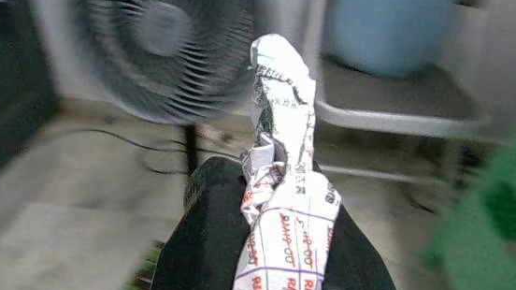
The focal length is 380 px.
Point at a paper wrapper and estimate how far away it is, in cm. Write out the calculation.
Location: (290, 206)
Edges: (242, 201), (337, 212)
Apparent size = √((337 − 242)² + (212 − 201)²) = 96 px
True size ≈ 1.6 cm
Depth = focal length × true size / apparent size = 380 × 1.6 / 96 = 6.3 cm
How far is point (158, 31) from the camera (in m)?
0.438
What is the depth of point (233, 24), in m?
0.452
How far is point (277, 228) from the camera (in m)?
0.061
